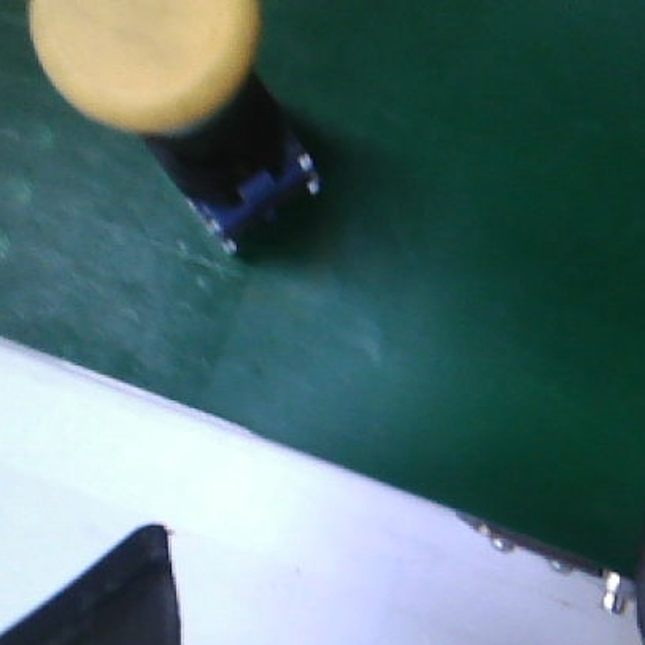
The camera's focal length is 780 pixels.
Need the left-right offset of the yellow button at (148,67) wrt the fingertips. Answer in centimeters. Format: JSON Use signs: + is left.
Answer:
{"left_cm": 4.5}
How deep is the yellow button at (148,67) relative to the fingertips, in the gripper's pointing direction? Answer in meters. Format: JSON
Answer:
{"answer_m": 0.040}
